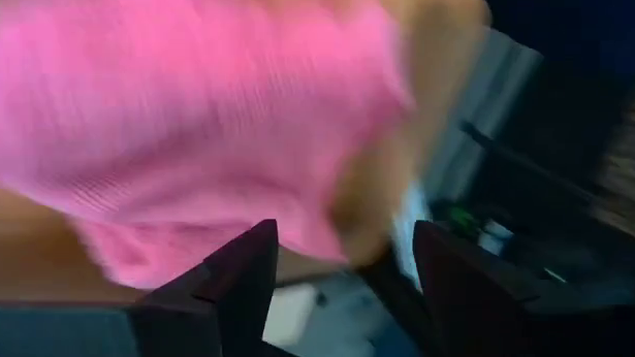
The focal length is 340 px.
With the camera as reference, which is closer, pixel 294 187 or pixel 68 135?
pixel 68 135

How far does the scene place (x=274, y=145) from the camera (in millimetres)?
185

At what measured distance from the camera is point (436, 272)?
0.089 metres

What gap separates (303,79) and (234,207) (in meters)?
0.090

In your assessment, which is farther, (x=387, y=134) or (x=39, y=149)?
(x=387, y=134)

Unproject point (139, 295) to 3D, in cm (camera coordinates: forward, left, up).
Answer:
(20.1, 10.7, -7.1)

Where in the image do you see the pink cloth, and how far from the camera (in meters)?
(193, 114), 0.148 meters

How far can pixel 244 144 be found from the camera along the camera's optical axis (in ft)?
0.570

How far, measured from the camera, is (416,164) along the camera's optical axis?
0.852 feet

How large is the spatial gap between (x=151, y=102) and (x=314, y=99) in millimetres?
74

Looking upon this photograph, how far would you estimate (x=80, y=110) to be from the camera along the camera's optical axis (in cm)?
13.2

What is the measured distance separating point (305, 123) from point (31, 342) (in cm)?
15.5

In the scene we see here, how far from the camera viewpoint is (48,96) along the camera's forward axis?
0.414 ft

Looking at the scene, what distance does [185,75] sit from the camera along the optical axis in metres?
0.140

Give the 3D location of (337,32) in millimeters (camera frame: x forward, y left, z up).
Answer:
(156, -9, 68)

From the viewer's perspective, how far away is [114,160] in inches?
5.86

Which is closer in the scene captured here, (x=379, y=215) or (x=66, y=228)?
(x=66, y=228)

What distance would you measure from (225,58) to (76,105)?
0.200ft
